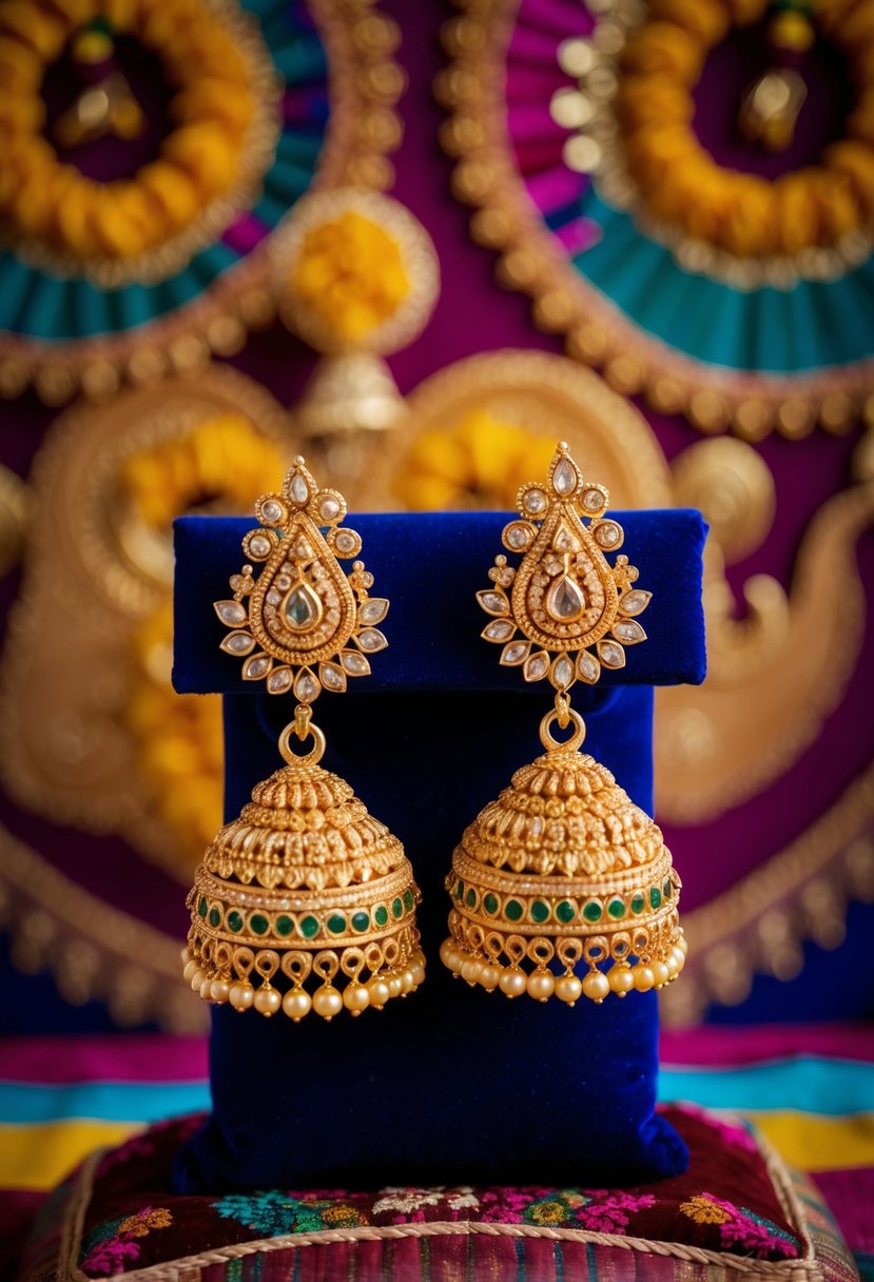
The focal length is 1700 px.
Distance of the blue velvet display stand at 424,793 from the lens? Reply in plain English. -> Maybe 0.236 m.
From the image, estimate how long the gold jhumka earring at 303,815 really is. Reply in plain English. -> It comes to about 0.071 m.
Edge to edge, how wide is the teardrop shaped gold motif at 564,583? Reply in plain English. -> It measures about 0.013 m.
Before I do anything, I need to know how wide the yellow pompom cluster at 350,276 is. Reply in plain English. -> Roughly 0.026 m.
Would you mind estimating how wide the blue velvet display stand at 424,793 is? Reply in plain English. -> Maybe 0.064 m.
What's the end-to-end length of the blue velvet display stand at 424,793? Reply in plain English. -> Maybe 0.093 m.
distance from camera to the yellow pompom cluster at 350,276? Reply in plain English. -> Somewhere near 0.328 m.
